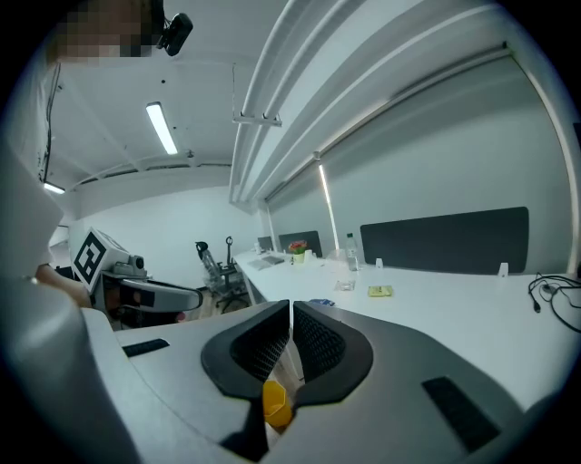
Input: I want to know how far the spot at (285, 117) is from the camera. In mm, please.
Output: 1105 mm.
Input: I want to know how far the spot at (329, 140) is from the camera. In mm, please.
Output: 1101 mm.
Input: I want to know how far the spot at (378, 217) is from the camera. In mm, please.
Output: 916 mm.
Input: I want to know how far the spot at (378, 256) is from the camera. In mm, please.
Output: 683 mm.
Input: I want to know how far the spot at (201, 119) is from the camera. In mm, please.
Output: 1729 mm.
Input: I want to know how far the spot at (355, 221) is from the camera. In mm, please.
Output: 1110 mm.
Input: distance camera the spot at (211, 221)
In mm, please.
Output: 3086 mm.
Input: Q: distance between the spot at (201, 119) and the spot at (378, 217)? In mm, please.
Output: 3037 mm.
